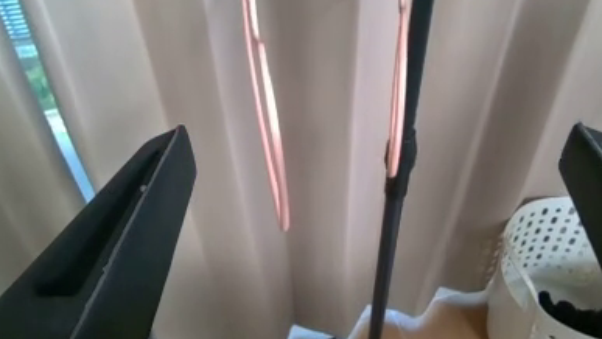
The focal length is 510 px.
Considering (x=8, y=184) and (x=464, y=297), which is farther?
(x=464, y=297)

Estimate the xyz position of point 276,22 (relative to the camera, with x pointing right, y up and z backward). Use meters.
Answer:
(-0.032, 0.193, -0.672)

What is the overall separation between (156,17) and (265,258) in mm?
483

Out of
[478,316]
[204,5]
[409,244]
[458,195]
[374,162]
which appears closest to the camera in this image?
[204,5]

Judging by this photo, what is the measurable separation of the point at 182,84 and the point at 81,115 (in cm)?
12.6

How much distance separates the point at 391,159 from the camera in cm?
57.2

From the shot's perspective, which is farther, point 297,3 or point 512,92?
point 512,92

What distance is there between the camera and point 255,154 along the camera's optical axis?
77.3 cm

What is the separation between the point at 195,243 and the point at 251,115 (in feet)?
1.001

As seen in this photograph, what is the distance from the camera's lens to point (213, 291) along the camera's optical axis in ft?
3.359

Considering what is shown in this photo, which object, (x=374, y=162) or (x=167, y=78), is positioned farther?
(x=374, y=162)

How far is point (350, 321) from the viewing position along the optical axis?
1.222 metres

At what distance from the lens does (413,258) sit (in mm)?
1151

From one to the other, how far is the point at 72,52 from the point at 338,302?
777 millimetres

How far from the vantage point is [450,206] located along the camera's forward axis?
3.292 ft

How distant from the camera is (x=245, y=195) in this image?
31.20 inches

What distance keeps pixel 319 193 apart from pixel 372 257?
10.37 inches

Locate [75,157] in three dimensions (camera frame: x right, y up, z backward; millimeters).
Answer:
(-281, 15, -663)

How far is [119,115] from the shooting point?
2.189 ft

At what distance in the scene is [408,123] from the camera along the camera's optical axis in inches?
21.07

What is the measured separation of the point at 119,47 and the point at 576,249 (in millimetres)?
1198

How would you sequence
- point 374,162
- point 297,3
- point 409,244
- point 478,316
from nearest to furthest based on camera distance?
point 297,3 → point 374,162 → point 409,244 → point 478,316

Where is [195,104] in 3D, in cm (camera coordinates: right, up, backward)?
(-13.8, 8.5, -68.4)
